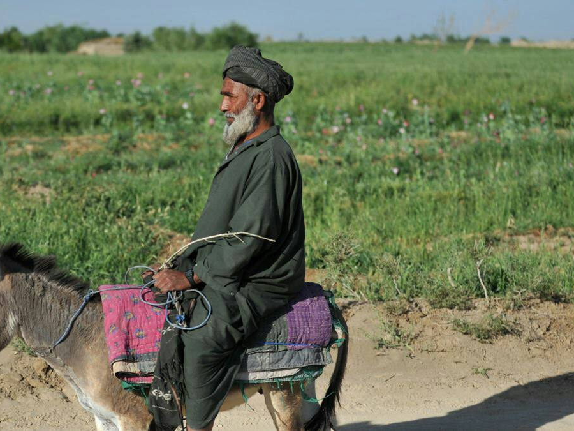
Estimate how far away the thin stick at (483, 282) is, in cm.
701.4
